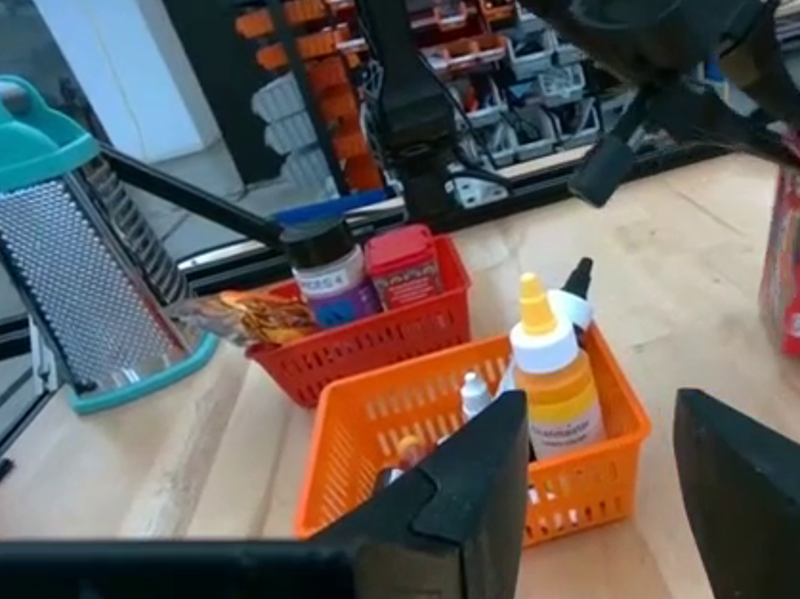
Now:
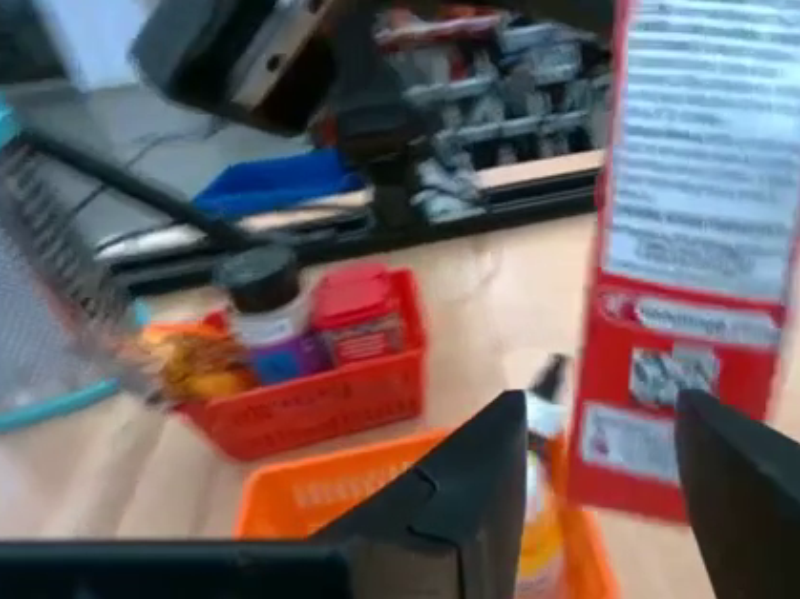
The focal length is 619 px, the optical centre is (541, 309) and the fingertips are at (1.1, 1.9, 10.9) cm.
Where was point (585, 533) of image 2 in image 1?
[614, 377]
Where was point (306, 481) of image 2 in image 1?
[373, 394]
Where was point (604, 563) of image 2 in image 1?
[633, 401]
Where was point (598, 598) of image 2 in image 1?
[634, 427]
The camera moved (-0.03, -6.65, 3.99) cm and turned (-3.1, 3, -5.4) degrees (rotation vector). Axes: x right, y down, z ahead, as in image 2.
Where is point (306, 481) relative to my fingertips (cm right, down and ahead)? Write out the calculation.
Match in image 1: (373, 394)
Lens distortion: small
With the camera's turn undone = (373, 394) rotated by (3.1, -3, 5.4) degrees = (333, 343)
Disparity in y = 343 − 481 = -138 px
Pixels from centre = 343 − 309 = 34 px
Depth = (focal length × move down − pixels from centre × move ahead) ÷ disparity = (619 × (-6.65) − 34 × 3.99) ÷ (-138) = (-4116.35 − 135.66) ÷ (-138) = -4252.01 ÷ (-138) = 30.8 cm
Right of the camera = (x − centre x) × depth ÷ focal length = (306 − 541) × 30.8 ÷ 619 = -11.7 cm
Down from the camera = (y − centre y) × depth ÷ focal length = (481 − 309) × 30.8 ÷ 619 = 8.6 cm
Offset = (right, down, depth) − fingertips = (-11.7, 8.6, 30.8) − (1.1, 1.9, 10.9) = (-12.8, 6.7, 19.9) cm
Is that point where the fingertips would close? no
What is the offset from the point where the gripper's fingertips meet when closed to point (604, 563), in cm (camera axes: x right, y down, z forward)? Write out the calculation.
Match in image 1: (633, 401)
Lens distortion: small
With the camera's turn undone = (633, 401) rotated by (3.1, -3, 5.4) degrees = (592, 373)
Disparity in y = 373 − 563 = -190 px
Pixels from centre = 373 − 309 = 64 px
Depth = (focal length × move down − pixels from centre × move ahead) ÷ disparity = (619 × (-6.65) − 64 × 3.99) ÷ (-190) = (-4116.35 − 255.36) ÷ (-190) = -4371.71 ÷ (-190) = 23.0 cm
Right of the camera = (x − centre x) × depth ÷ focal length = (604 − 541) × 23.0 ÷ 619 = 2.3 cm
Down from the camera = (y − centre y) × depth ÷ focal length = (563 − 309) × 23.0 ÷ 619 = 9.4 cm
Offset = (right, down, depth) − fingertips = (2.3, 9.4, 23.0) − (1.1, 1.9, 10.9) = (1.2, 7.5, 12.1) cm
Is that point where the fingertips would close? no
